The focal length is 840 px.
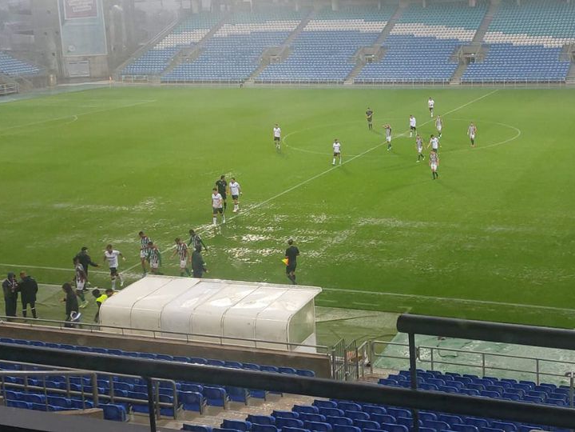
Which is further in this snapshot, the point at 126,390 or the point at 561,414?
the point at 126,390

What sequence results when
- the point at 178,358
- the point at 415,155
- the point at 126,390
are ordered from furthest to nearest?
the point at 415,155 > the point at 178,358 > the point at 126,390

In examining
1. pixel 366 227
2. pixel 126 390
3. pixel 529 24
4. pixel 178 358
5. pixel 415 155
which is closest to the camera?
pixel 126 390

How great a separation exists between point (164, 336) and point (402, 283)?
22.3ft

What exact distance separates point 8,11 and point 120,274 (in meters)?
61.9

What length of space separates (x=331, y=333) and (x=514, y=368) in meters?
4.13

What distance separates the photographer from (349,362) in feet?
48.8

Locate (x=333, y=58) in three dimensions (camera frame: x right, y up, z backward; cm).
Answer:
(389, 1337, -7126)

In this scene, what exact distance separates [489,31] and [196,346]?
60.4 meters

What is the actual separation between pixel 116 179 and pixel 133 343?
745 inches

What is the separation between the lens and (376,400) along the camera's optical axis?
3.05 m

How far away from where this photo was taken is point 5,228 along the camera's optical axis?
2768 cm

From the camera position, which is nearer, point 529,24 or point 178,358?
point 178,358

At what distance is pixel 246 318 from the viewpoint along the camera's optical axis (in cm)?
1587

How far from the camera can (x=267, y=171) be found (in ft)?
112

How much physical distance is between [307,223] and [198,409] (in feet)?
47.8

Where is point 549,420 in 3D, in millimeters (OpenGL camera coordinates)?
(886, -691, -2836)

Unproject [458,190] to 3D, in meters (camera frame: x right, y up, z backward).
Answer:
(5.97, 0.88, -29.38)

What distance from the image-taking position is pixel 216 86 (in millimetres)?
69476

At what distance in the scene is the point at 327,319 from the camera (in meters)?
19.0

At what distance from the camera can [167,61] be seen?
253ft

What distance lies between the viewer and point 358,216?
1058 inches

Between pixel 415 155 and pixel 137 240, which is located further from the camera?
pixel 415 155
